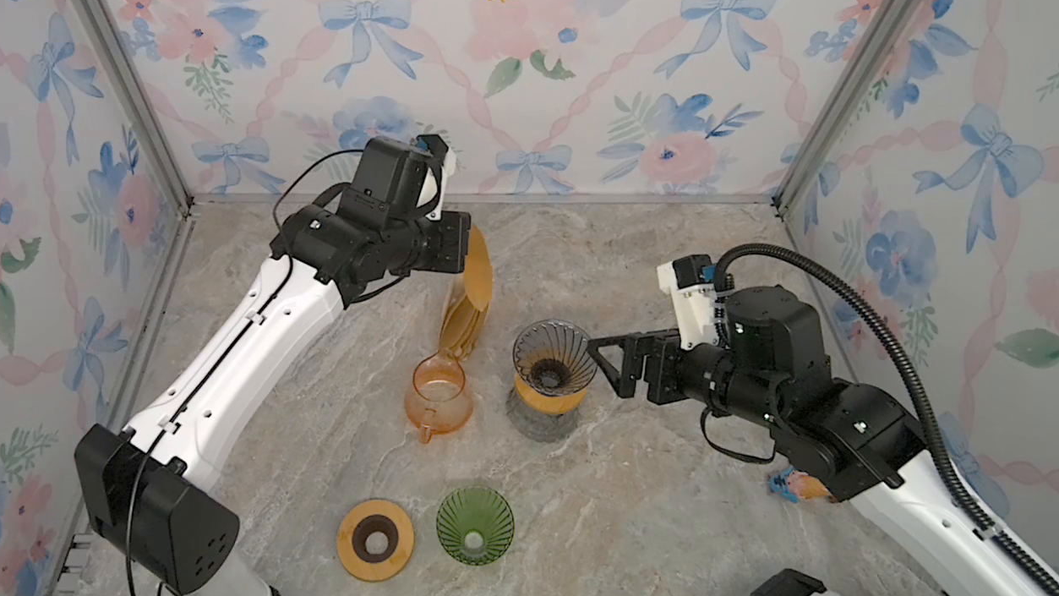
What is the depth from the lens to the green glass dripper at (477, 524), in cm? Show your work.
Real size ≈ 9.8 cm
Edge pixels: (438, 524), (516, 524)
Apparent size = 516 - 438 = 78 px
Focal length ≈ 630 px
Depth = focal length · real size / apparent size = 630 · 9.8 / 78 = 79.2 cm
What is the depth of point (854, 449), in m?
0.474
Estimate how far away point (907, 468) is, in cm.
46.7
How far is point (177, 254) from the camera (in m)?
1.190
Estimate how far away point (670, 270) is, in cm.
64.7
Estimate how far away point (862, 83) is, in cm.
104.6
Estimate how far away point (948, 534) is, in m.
0.441
